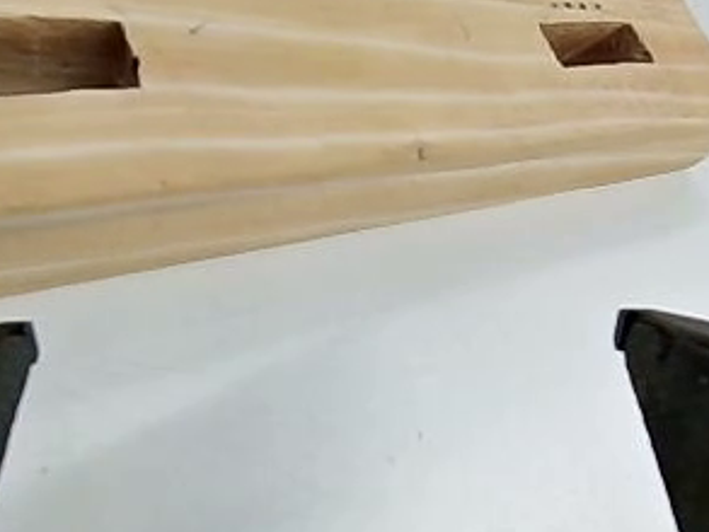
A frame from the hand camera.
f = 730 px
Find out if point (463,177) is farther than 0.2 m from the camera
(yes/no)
no
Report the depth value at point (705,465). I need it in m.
Estimated at 0.080 m.
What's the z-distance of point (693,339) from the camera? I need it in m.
Close to 0.083 m.
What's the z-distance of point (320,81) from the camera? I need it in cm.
I'd estimate 13.5 cm.
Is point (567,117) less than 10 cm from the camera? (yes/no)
no
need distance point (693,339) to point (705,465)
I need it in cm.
My estimate is 1.4 cm.
